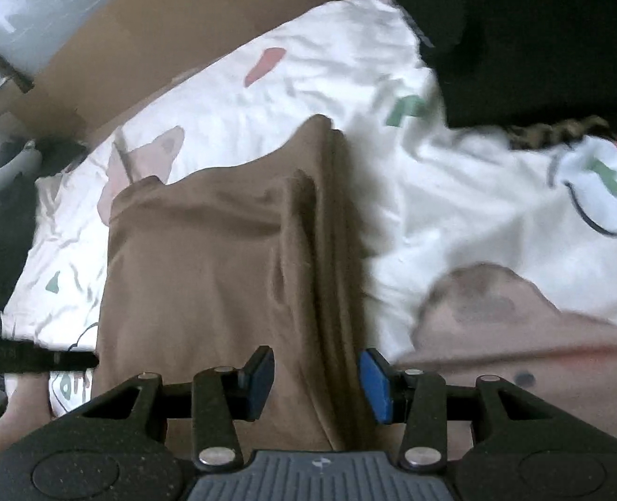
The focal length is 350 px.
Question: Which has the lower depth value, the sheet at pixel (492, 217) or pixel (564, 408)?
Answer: pixel (564, 408)

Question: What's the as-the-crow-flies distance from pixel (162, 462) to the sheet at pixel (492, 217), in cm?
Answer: 19.3 cm

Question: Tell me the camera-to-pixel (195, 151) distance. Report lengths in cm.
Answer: 37.8 cm

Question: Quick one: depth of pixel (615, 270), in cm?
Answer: 13.7 cm

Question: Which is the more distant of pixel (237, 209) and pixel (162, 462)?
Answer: pixel (237, 209)

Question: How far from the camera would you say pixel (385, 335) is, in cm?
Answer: 18.5 cm

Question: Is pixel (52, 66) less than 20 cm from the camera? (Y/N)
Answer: N

